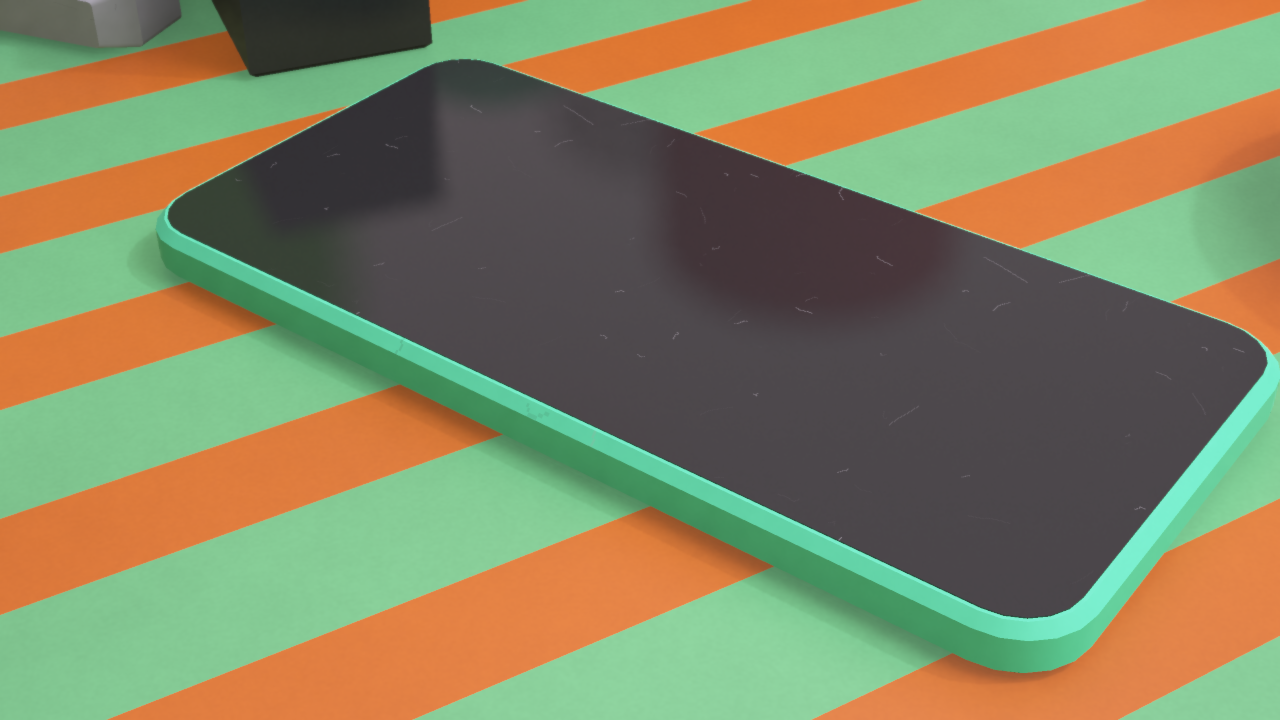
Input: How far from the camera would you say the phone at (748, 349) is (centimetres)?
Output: about 24.3 cm
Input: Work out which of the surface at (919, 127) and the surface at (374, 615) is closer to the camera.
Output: the surface at (374, 615)
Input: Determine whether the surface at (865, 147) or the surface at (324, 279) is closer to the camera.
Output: the surface at (324, 279)
